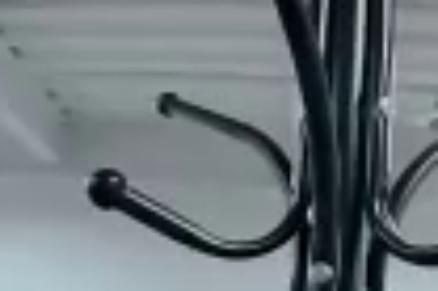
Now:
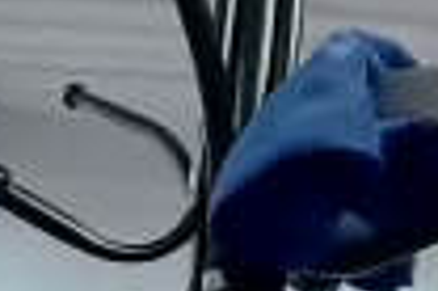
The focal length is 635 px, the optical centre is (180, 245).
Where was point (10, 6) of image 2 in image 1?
[82, 15]
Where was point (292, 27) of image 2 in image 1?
[384, 24]
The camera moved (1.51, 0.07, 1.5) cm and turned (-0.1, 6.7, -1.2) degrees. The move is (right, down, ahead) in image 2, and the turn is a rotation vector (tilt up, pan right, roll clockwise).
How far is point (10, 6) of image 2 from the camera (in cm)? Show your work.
In image 1: (82, 15)
Lens distortion: too large to triangulate
Depth by eye ~ 280.9 cm
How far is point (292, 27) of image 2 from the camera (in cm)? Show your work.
In image 1: (384, 24)
Lens distortion: too large to triangulate
Depth by eye ~ 34.5 cm
